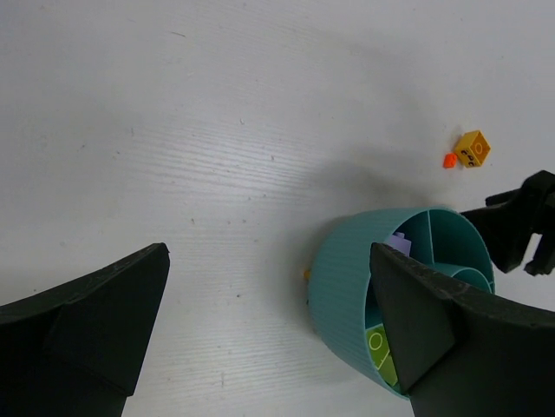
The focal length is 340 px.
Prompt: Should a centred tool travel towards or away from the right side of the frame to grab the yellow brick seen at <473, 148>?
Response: towards

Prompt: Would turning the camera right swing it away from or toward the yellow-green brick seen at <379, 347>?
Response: toward

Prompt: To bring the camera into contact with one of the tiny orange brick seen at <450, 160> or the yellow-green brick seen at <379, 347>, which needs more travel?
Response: the tiny orange brick

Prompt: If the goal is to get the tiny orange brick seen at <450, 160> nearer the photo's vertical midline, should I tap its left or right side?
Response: right

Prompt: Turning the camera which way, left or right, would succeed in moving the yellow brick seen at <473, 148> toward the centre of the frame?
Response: right

